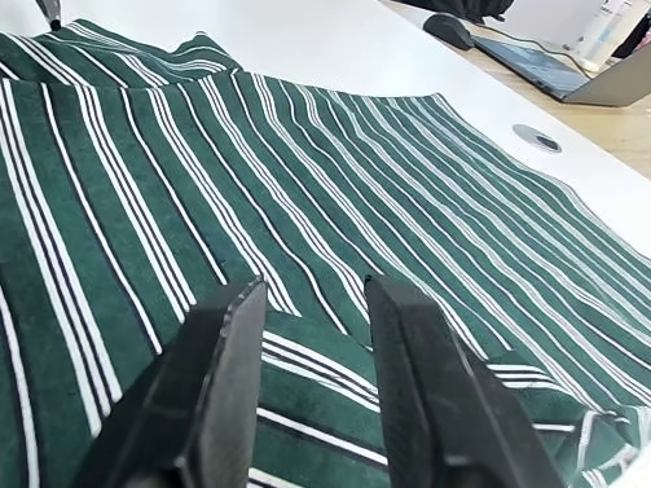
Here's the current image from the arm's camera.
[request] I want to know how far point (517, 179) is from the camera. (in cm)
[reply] 37.1 cm
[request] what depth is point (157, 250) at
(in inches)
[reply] 6.5 in
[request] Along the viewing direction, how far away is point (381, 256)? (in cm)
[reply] 22.5 cm
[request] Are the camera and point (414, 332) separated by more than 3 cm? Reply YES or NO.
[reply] YES
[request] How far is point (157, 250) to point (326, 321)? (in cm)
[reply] 7.9 cm
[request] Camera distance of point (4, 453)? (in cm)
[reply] 9.6 cm
